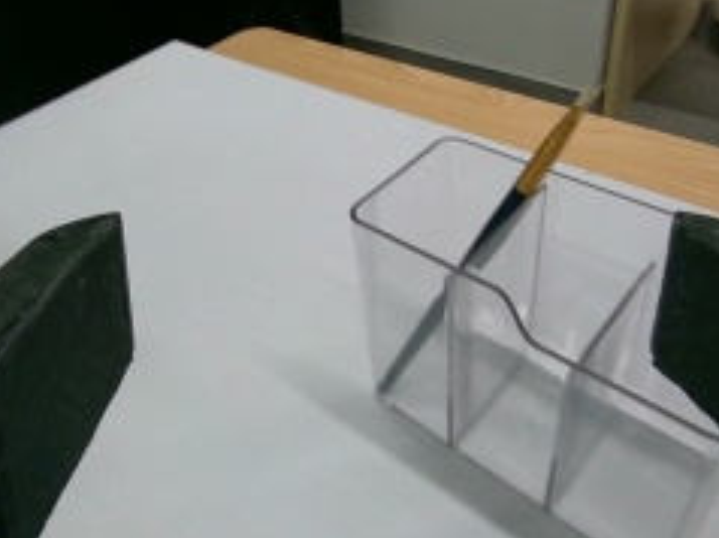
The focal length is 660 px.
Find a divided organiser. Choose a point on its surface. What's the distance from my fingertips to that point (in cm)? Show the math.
Where the fingertips would meet: pixel (385, 243), depth ~ 11.2 cm
Divided organiser: pixel (512, 337), depth ~ 19.3 cm
Forward = object depth - fingertip depth = 19.3 - 11.2 = 8.1 cm
Right of the fingertips ~ 4.4 cm
Down from the fingertips ~ 3.2 cm
Distance = sqrt(forward**2 + right**2 + down**2) = sqrt(8.1**2 + 4.4**2 + 3.2**2) = 9.8 cm
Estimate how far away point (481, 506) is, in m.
0.240
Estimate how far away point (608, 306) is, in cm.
23.9
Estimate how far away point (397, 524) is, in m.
0.238
